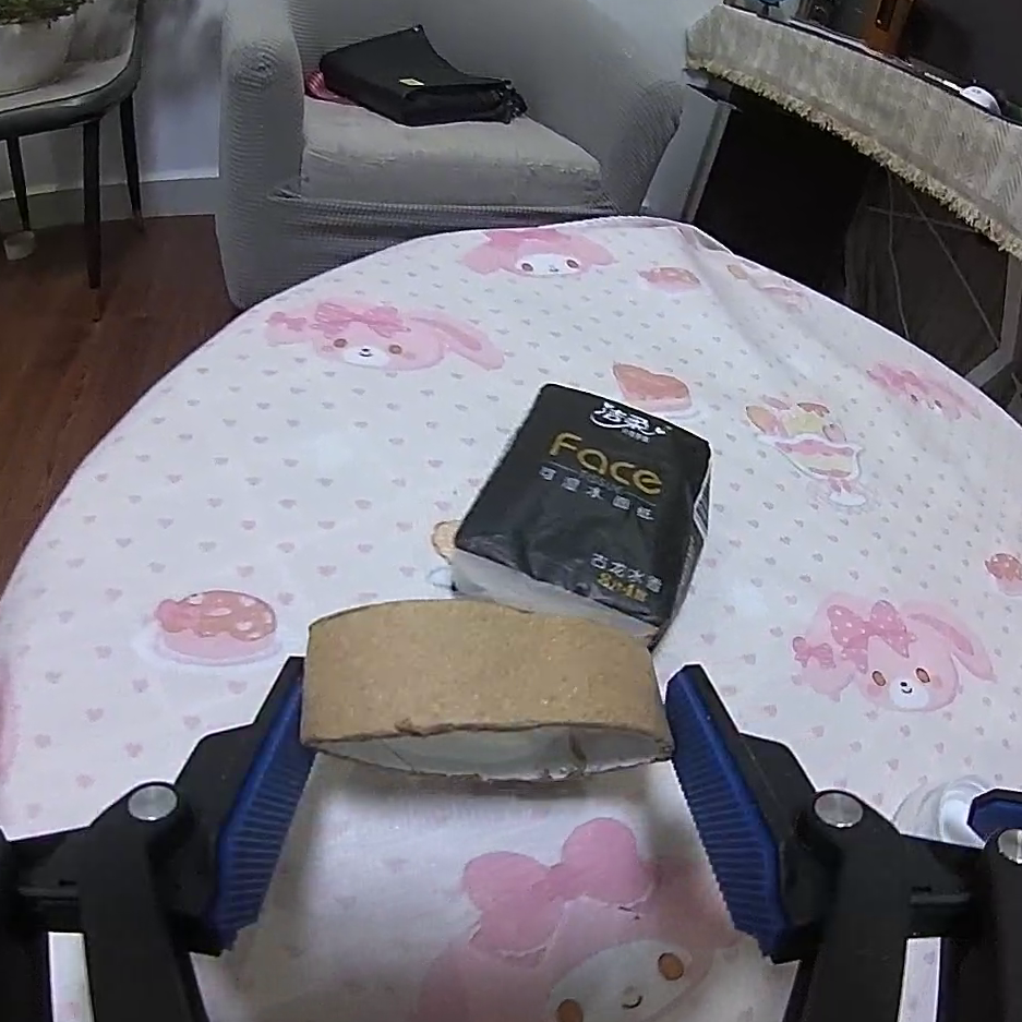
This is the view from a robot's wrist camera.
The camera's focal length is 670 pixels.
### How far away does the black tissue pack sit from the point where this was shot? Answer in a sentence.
I'd estimate 6.4 inches.

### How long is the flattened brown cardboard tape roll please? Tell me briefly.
Probably 2.3 inches.

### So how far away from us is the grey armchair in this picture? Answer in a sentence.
It's 35.8 inches away.

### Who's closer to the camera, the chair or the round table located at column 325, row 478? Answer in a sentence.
It's the round table.

